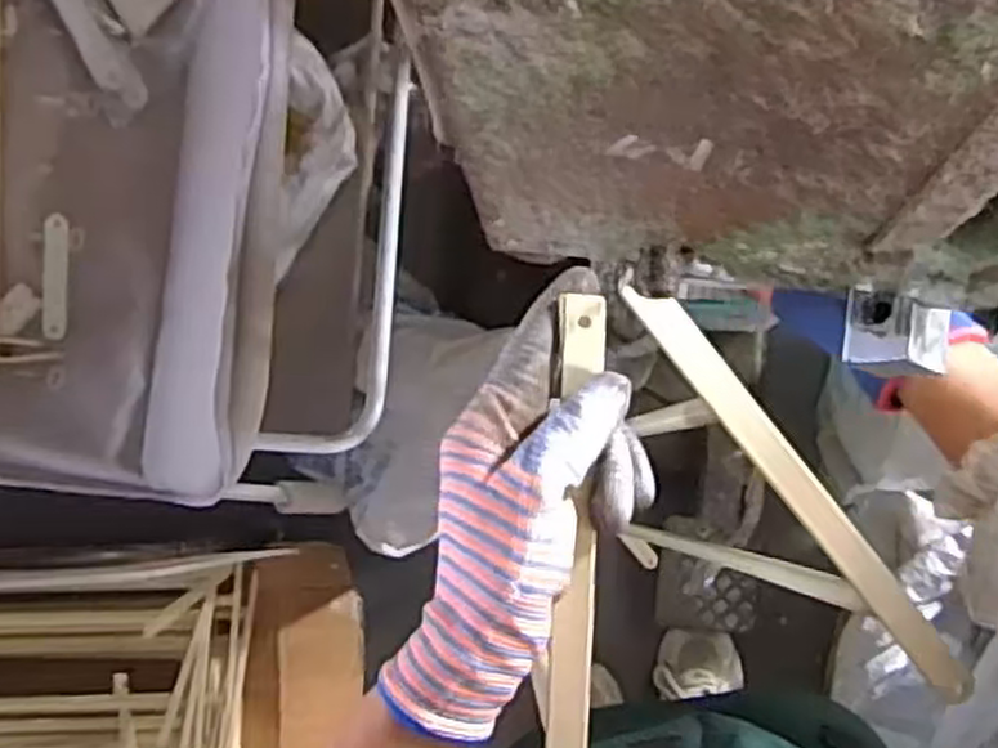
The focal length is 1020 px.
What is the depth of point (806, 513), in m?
0.411
